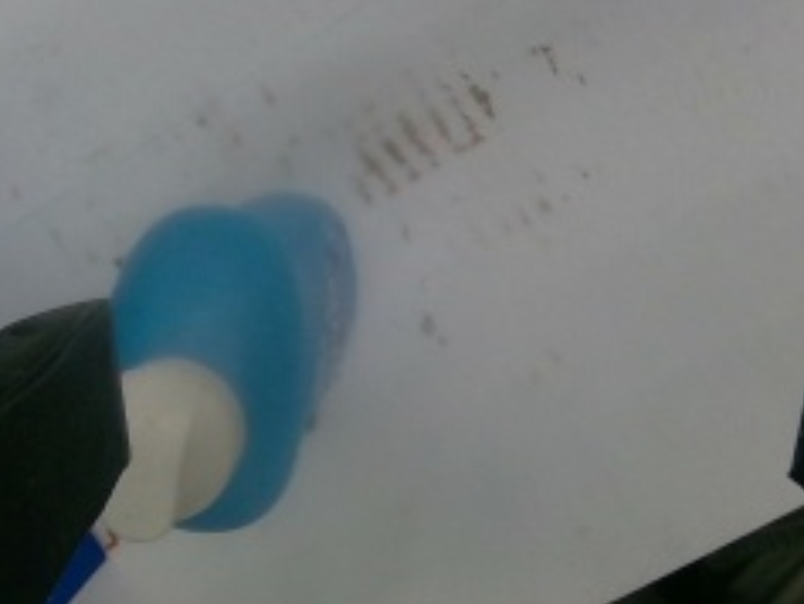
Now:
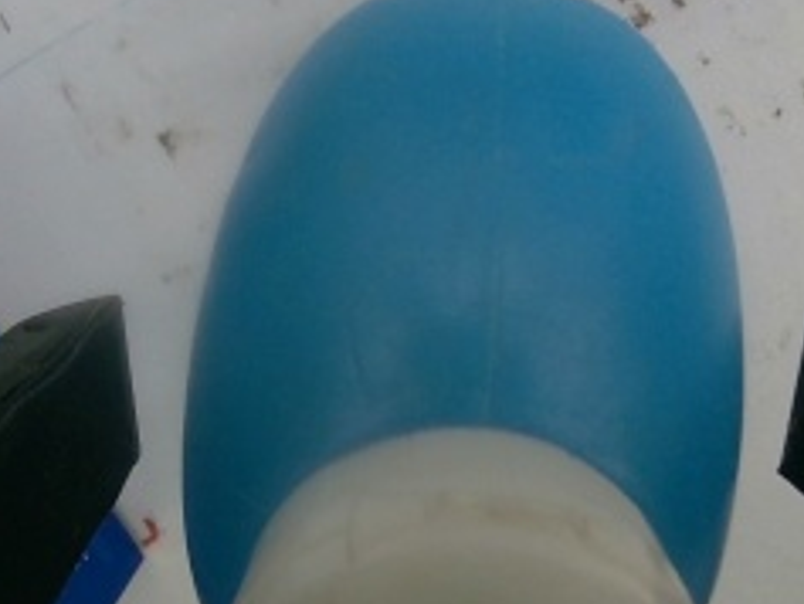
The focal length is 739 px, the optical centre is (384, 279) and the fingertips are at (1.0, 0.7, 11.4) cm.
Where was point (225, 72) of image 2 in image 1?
[156, 219]
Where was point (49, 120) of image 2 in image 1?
[42, 254]
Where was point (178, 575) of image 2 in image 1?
[134, 570]
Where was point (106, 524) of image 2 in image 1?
[88, 531]
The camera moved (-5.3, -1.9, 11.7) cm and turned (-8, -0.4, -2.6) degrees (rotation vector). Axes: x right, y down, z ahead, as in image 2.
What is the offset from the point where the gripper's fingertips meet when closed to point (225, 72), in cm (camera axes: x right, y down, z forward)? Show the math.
Same point in image 1: (156, 219)
Lens distortion: small
With the camera's turn undone = (156, 219) rotated by (8, 0.4, 2.6) degrees = (162, 103)
Shift in x = 162 - 225 = -63 px
Pixels from centre = 162 - 384 = -222 px
Depth = (focal length * move right - pixels from centre * move ahead) / shift = (739 * (-5.3) - (-222) * 11.7) / (-63) = (-3916.7 - (-2597.4)) / (-63) = -1319.3 / (-63) = 20.9 cm
Right of the camera = (x - centre x) * depth / focal length = (225 - 384) * 20.9 / 739 = -4.5 cm
Down from the camera = (y - centre y) * depth / focal length = (72 - 279) * 20.9 / 739 = -5.9 cm
From the fingertips = (right, down, depth) - fingertips = (-4.5, -5.9, 20.9) - (1.0, 0.7, 11.4) = (-5.5, -6.6, 9.5) cm
Between the fingers? no
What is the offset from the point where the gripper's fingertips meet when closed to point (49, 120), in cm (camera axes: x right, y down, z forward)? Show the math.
Same point in image 1: (42, 254)
Lens distortion: small
With the camera's turn undone = (42, 254) rotated by (8, 0.4, 2.6) degrees = (47, 134)
Shift in y = 134 - 120 = 14 px
Pixels from centre = 134 - 279 = -145 px
Depth = (focal length * move down - pixels from centre * move ahead) / shift = (739 * (-1.9) - (-145) * 11.7) / 14 = (-1404.1 - (-1696.5)) / 14 = 292.4 / 14 = 20.9 cm
Right of the camera = (x - centre x) * depth / focal length = (49 - 384) * 20.9 / 739 = -9.5 cm
Down from the camera = (y - centre y) * depth / focal length = (120 - 279) * 20.9 / 739 = -4.5 cm
From the fingertips = (right, down, depth) - fingertips = (-9.5, -4.5, 20.9) - (1.0, 0.7, 11.4) = (-10.5, -5.2, 9.5) cm
Between the fingers? no
